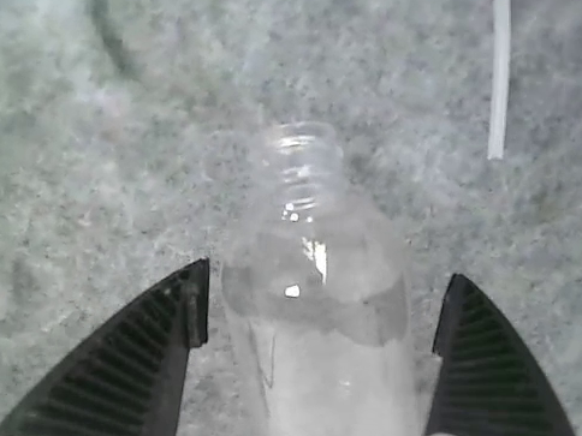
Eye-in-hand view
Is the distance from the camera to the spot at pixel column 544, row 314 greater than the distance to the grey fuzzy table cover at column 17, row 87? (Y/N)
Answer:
Y
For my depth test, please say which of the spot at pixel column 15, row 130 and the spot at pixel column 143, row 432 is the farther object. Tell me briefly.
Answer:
the spot at pixel column 15, row 130
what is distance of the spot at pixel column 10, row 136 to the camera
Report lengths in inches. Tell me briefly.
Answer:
Roughly 5.0in.
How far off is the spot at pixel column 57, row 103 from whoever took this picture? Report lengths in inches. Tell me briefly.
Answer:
Somewhere near 4.8in.
